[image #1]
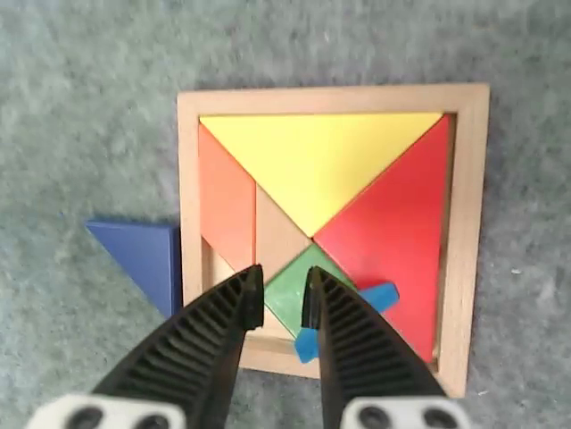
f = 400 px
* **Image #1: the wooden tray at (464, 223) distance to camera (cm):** 16
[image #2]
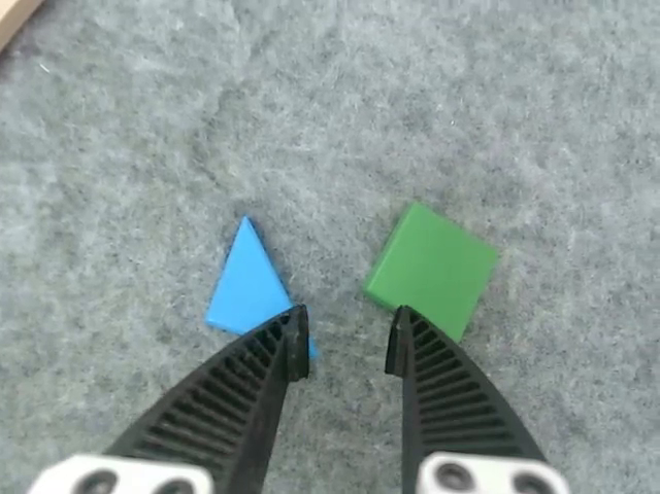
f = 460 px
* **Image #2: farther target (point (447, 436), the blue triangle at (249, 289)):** blue triangle at (249, 289)
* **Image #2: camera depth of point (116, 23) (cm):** 15
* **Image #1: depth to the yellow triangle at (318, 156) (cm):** 17
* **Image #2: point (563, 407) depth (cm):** 17
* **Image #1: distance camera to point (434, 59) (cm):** 16
